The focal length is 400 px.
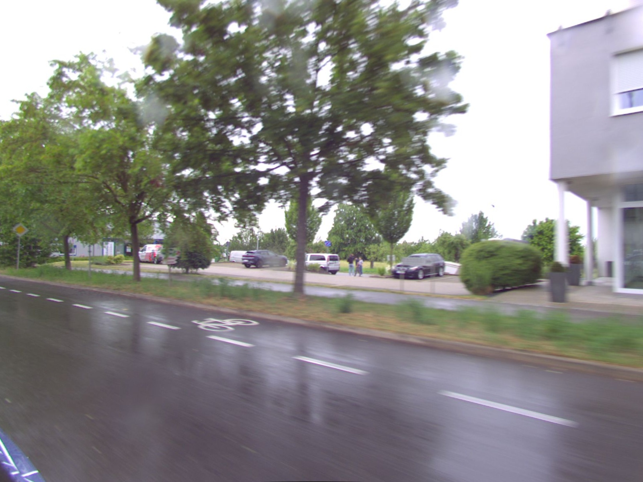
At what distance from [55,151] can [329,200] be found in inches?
308

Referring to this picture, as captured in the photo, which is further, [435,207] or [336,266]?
[336,266]

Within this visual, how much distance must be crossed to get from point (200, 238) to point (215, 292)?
464 centimetres

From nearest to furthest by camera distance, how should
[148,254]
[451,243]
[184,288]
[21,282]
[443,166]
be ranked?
1. [443,166]
2. [184,288]
3. [21,282]
4. [451,243]
5. [148,254]

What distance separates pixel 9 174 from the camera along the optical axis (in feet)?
40.5

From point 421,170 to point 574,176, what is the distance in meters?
3.87

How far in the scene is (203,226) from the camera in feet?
48.5

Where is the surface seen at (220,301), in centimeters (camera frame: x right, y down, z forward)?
(-246, 142, 970)

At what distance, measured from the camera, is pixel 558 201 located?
35.5 ft

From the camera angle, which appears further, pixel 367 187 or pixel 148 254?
pixel 148 254

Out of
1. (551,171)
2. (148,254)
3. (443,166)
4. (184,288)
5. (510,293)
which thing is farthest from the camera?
(148,254)

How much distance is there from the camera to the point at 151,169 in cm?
1137

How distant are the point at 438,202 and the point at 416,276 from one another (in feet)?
47.4

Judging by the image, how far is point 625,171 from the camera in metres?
9.93

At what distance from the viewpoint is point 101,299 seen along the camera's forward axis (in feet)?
37.3

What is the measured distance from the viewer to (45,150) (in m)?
11.7

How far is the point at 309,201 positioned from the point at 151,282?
7.87 meters

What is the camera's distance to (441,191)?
369 inches

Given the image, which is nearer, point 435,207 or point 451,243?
point 435,207

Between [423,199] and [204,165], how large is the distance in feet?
18.6

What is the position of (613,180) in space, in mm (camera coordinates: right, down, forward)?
(8016, -1622, 11141)

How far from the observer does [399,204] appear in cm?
955

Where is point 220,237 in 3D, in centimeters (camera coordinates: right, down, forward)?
(-379, -13, 1493)
